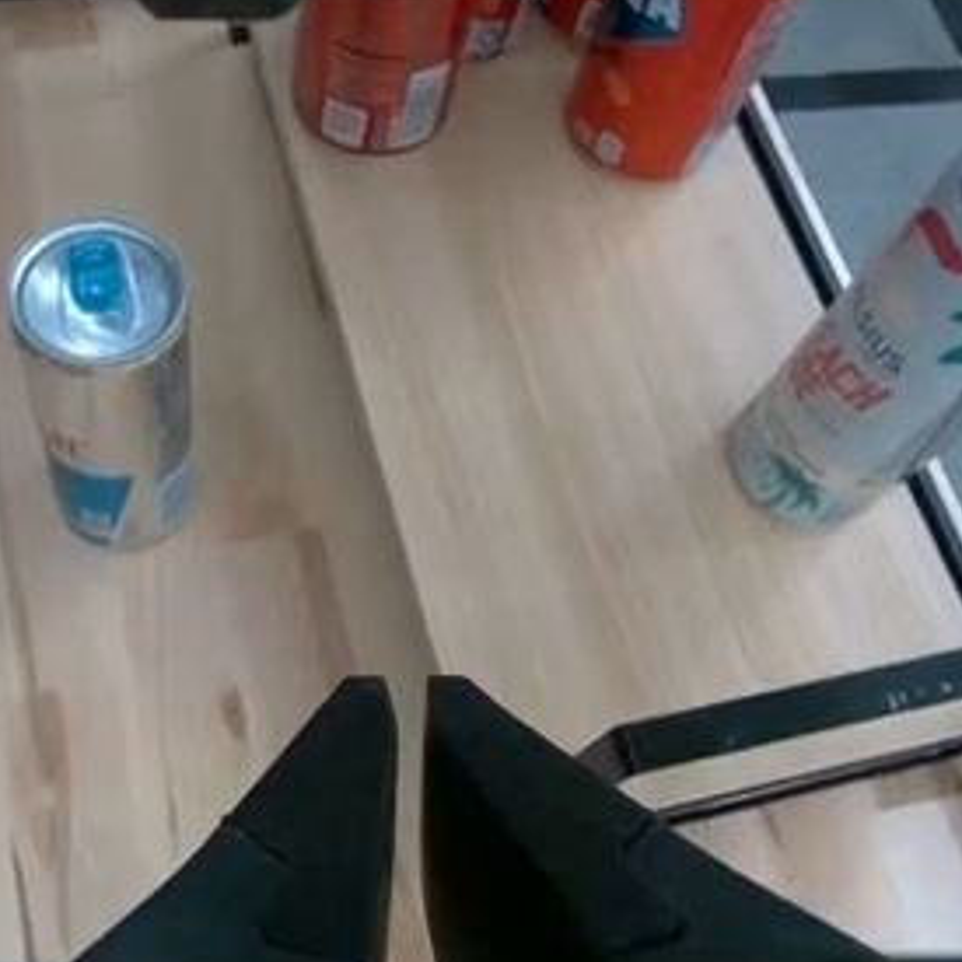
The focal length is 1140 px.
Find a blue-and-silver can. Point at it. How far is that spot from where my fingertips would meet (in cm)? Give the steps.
Where the fingertips would meet: at (425, 731), depth ~ 10.9 cm
Blue-and-silver can: at (99, 288), depth ~ 32.6 cm
Ahead = object depth - fingertip depth = 32.6 - 10.9 = 21.7 cm
Right of the fingertips ~ -7.2 cm
Down from the fingertips ~ -9.0 cm
Distance = sqrt(ahead**2 + right**2 + down**2) = sqrt(21.7**2 + (-7.2)**2 + (-9.0)**2) = 24.6 cm
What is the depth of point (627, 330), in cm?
44.2
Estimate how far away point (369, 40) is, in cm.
40.2
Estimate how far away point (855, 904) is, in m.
0.41
